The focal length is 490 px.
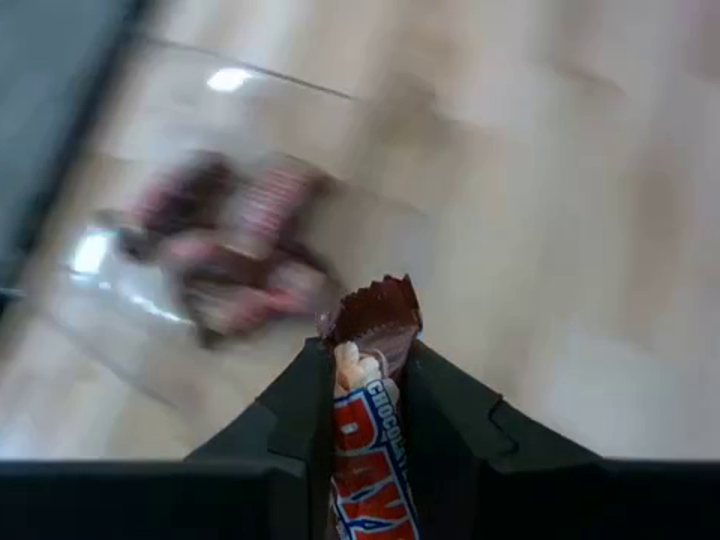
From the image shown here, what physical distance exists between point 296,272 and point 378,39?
18.4 centimetres

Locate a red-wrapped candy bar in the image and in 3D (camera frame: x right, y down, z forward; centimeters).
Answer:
(363,449), at (0.0, 3.3, 8.9)

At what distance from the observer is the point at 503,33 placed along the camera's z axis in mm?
321

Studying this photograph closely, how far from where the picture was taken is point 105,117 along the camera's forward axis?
38.0cm

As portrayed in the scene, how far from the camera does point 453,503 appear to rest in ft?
0.226

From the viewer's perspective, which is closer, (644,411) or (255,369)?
(644,411)

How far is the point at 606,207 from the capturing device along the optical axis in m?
0.275

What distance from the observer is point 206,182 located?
313 millimetres

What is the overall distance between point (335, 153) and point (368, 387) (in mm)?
253

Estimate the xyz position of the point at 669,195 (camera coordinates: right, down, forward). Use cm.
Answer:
(16.3, -3.9, 27.0)

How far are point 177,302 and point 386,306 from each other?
0.805 feet

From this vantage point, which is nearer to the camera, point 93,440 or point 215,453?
point 215,453

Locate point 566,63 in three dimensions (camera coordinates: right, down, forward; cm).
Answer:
(12.4, -12.5, 30.5)

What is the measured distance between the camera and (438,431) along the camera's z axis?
74mm

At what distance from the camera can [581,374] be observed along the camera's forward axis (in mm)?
253

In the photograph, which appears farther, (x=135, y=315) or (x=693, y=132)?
(x=135, y=315)

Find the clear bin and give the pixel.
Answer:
(135, 324)

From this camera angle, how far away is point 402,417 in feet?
0.298
